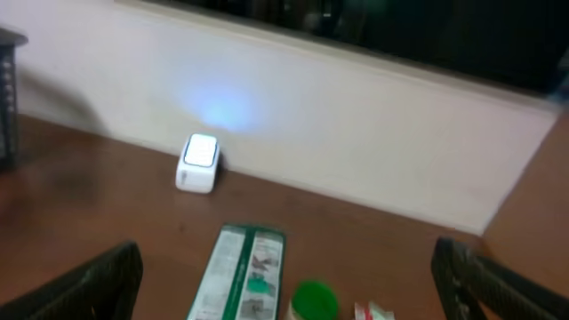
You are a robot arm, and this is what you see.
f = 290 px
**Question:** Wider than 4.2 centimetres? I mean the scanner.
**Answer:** yep

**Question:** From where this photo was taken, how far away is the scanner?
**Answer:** 69.0 centimetres

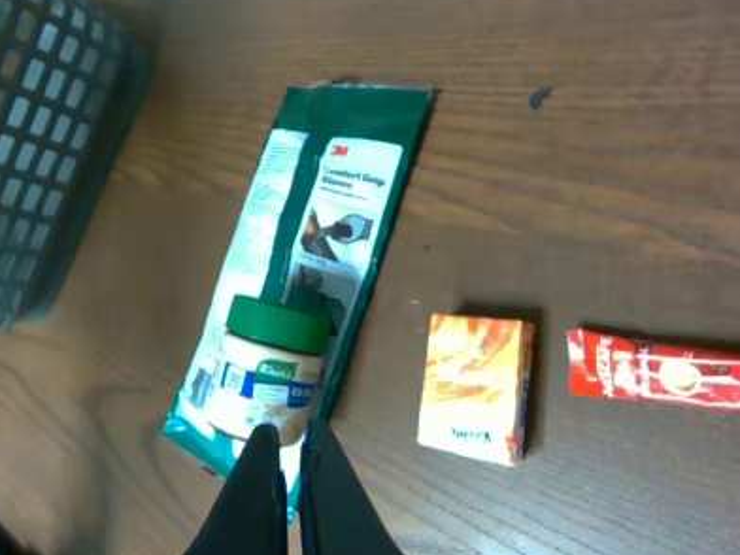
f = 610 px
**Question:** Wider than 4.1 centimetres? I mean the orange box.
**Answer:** yep

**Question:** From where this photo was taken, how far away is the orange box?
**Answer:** 32.5 centimetres

